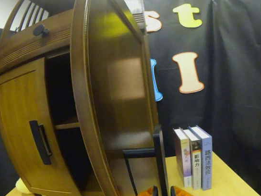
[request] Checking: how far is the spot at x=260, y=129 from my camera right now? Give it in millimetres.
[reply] 560 millimetres
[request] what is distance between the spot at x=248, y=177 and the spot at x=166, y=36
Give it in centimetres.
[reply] 109.7 centimetres
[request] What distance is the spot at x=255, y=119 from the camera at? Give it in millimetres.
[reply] 597 millimetres
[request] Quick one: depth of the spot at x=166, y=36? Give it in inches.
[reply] 33.9 inches
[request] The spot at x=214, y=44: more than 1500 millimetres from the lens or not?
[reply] nope
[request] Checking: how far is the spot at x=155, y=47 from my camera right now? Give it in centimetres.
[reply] 86.2 centimetres
